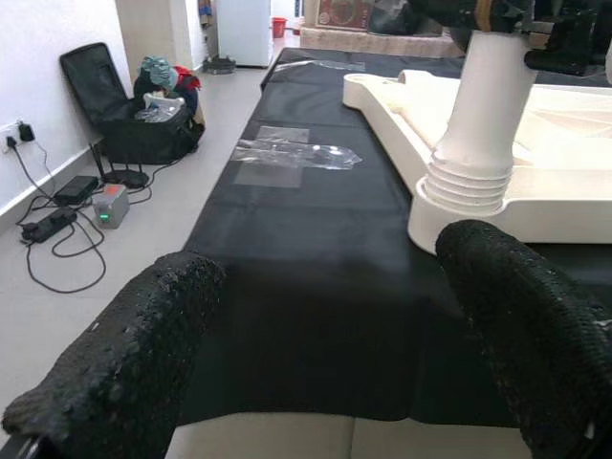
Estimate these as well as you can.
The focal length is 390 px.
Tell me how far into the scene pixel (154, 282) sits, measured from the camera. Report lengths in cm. I'd say 7.6cm.
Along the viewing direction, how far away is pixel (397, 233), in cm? Roughly 31.5cm.
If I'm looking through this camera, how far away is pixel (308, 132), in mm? Pixel (308, 132) sits about 500mm away.
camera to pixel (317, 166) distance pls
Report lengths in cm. It's roughly 41.5cm from the lens.
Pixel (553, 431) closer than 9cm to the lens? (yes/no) Yes.
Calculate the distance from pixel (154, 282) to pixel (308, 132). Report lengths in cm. The distance is about 44.7cm.
